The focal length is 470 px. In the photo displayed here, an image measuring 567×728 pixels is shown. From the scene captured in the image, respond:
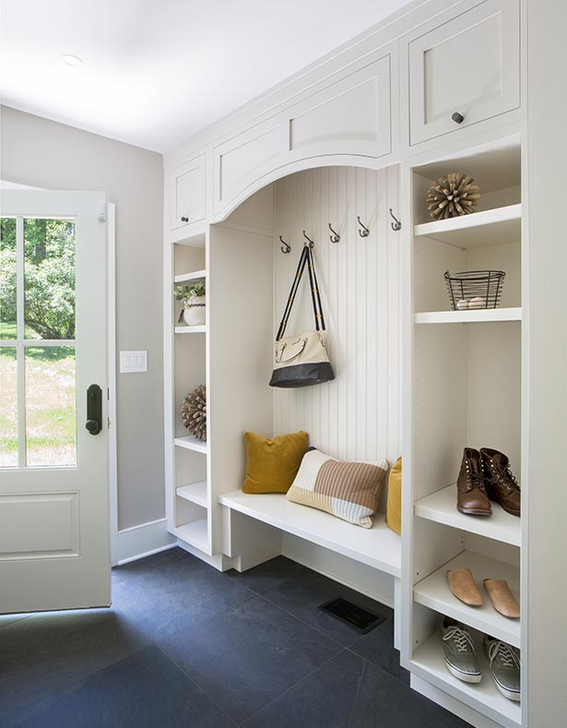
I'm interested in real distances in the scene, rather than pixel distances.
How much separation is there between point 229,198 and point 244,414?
47.5 inches

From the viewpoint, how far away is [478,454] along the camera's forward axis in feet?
5.75

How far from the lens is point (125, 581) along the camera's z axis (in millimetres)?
2582

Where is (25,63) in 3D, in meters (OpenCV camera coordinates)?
(-1.13, -1.32, 2.04)

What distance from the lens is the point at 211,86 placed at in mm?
2215

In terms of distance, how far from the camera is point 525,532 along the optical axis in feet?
4.60

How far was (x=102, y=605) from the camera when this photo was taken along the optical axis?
7.55 ft

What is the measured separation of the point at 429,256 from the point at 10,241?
1.92m

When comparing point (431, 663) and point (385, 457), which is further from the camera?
point (385, 457)

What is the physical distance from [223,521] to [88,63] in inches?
92.1

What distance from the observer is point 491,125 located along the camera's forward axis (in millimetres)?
1446

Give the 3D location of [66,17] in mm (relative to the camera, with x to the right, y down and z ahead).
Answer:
(-812, -1299, 1744)

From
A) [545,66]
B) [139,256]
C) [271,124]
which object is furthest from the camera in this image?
[139,256]

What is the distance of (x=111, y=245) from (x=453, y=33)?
2035 mm

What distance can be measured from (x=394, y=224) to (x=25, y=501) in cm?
222

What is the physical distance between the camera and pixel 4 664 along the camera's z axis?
1909mm

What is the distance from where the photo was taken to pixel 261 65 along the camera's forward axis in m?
2.04

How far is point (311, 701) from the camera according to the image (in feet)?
5.59

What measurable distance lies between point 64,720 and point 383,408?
177 centimetres

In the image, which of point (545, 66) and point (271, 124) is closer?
point (545, 66)

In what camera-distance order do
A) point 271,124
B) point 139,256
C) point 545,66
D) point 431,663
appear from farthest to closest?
point 139,256 > point 271,124 > point 431,663 > point 545,66

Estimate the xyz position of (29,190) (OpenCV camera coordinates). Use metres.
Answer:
(-1.22, -0.83, 2.24)

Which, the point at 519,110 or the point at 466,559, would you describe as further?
the point at 466,559
